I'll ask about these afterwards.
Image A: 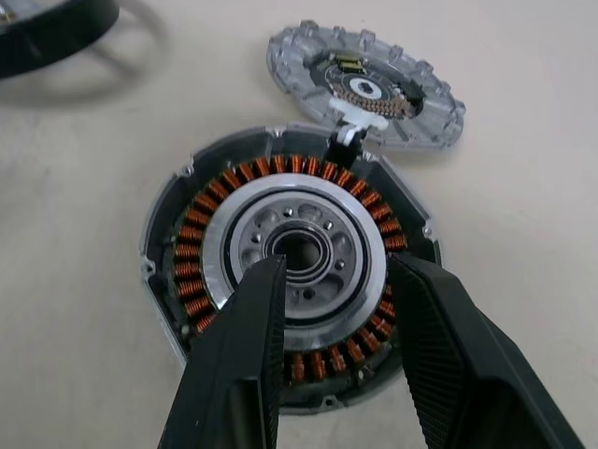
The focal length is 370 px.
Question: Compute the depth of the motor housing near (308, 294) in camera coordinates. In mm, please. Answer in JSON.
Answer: {"answer_mm": 115}

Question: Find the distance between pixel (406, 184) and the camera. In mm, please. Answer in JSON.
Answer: {"answer_mm": 132}

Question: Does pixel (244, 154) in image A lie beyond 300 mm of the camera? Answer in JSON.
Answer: {"answer": false}

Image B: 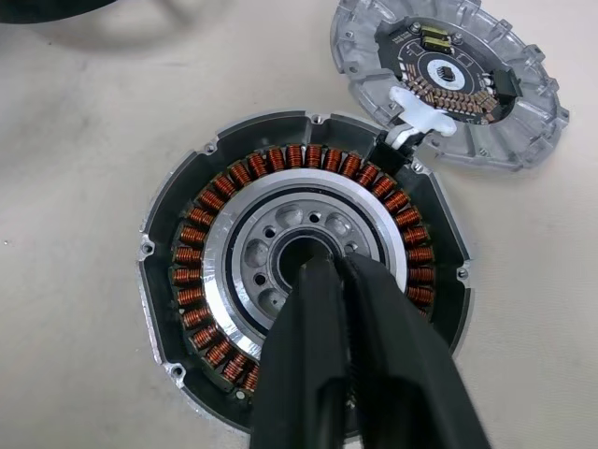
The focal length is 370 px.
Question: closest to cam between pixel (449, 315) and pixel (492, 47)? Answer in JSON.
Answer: {"answer": "pixel (449, 315)"}

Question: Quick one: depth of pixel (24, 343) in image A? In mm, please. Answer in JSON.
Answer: {"answer_mm": 115}

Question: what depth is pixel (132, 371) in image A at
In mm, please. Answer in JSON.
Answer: {"answer_mm": 117}

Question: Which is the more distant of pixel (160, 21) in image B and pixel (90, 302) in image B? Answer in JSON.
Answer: {"answer": "pixel (160, 21) in image B"}

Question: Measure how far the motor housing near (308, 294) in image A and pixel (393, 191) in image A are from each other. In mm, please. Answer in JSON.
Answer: {"answer_mm": 51}

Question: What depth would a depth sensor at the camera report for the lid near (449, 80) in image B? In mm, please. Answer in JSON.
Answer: {"answer_mm": 140}

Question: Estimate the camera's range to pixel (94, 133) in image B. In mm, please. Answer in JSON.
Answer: {"answer_mm": 139}

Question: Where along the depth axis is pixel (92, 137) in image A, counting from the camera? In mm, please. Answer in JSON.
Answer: {"answer_mm": 149}

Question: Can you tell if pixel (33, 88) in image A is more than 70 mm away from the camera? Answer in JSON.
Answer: {"answer": true}

